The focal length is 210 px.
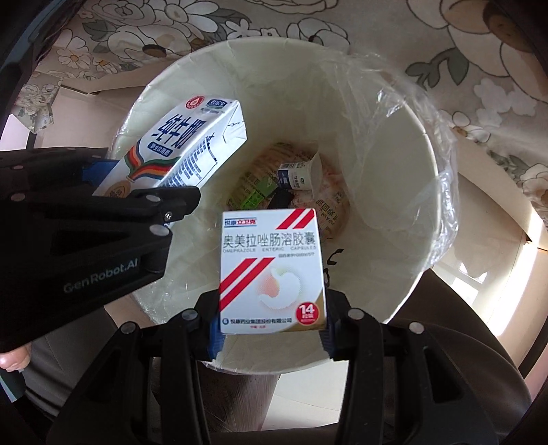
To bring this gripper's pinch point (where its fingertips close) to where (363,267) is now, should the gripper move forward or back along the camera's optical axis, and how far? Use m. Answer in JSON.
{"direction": "forward", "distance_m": 0.026}

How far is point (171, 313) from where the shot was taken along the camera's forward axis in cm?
15.4

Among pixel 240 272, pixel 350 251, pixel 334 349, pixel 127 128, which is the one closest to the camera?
pixel 334 349

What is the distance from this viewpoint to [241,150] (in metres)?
0.310

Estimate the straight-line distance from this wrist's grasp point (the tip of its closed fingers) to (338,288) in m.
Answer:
0.082

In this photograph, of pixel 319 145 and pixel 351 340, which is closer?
pixel 351 340

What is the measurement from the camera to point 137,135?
148 millimetres

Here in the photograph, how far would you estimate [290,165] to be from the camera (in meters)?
0.328

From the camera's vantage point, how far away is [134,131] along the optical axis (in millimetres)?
143

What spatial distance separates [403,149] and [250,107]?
0.170 m

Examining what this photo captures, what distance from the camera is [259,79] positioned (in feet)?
0.488

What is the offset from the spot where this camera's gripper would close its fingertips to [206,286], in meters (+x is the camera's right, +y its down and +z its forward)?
(-0.070, 0.030, 0.080)

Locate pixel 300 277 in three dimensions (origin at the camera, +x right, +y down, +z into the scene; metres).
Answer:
(0.012, 0.022, 0.085)

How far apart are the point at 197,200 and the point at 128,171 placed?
0.161 feet

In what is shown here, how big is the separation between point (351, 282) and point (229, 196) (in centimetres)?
25.0

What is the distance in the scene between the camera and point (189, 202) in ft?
0.385

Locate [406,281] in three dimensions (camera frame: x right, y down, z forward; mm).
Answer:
(79, 34, 101)

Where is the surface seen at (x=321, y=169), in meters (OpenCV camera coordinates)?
(0.087, -0.096, 0.352)

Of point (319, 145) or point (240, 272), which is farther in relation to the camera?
point (319, 145)

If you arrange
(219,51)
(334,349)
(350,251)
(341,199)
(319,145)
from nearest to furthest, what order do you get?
(334,349), (219,51), (350,251), (319,145), (341,199)

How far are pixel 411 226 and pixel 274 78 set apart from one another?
0.490 ft

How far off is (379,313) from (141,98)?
0.240 meters

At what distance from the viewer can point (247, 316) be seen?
8.0 centimetres

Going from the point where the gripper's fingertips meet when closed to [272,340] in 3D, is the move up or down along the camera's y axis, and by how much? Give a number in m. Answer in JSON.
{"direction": "down", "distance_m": 0.061}

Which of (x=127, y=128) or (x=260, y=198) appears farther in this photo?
(x=260, y=198)

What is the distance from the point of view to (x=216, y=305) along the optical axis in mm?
86

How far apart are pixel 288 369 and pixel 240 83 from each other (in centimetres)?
23.2
